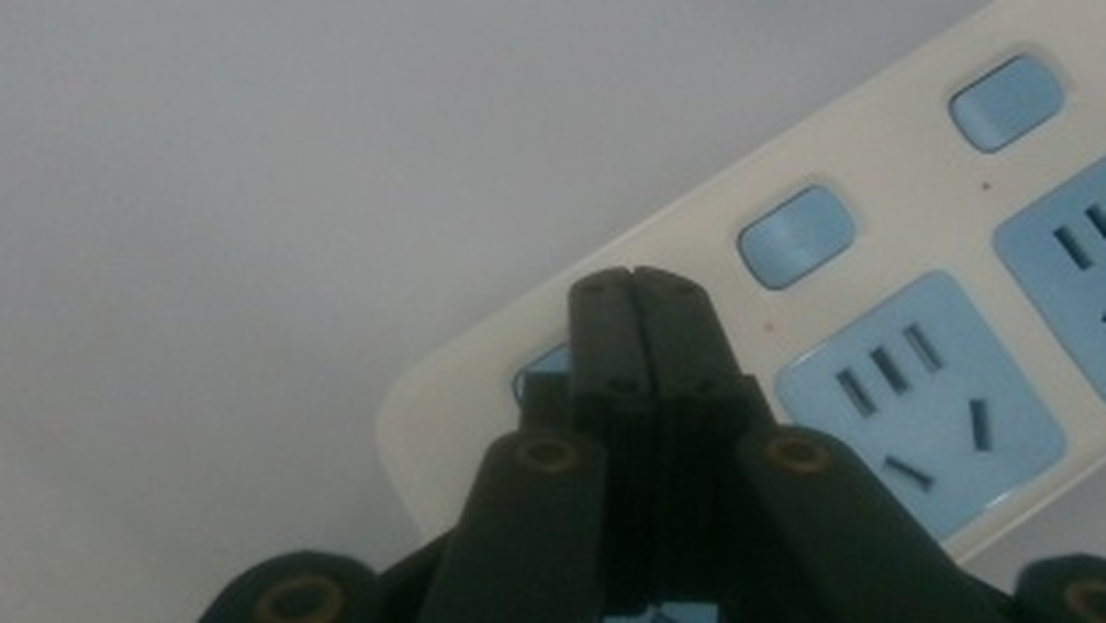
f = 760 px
(1) Considering only width, is the blue switch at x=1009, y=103 too wide to pass between fingers opened to 3 cm? Return JSON.
Solution: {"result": false}
(2) To be centred horizontally in the shot, must the blue switch move to the right or to the left? Return JSON.
Solution: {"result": "left"}
